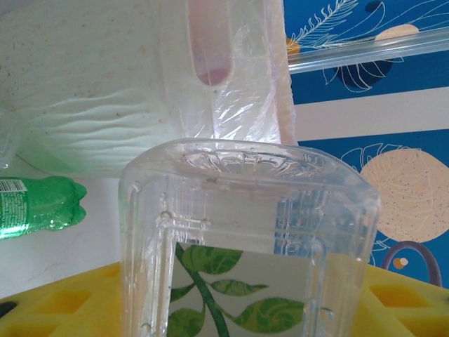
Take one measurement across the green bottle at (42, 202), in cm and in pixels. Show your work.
True span ≈ 5.1 cm
Opposite edges: (42, 180), (43, 229)
Span in the image = √((43 - 42)² + (229 - 180)²) = 49 px
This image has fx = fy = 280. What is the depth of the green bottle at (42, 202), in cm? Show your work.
Distance from the camera = focal length · true span / span in the image = 280 · 5.1 / 49 = 29.1 cm
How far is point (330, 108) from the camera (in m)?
0.781
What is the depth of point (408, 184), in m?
0.693
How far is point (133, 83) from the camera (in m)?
0.217
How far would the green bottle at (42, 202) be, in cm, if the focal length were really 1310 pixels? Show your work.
Distance from the camera = focal length · true span / span in the image = 1310 · 5.1 / 49 = 136.3 cm
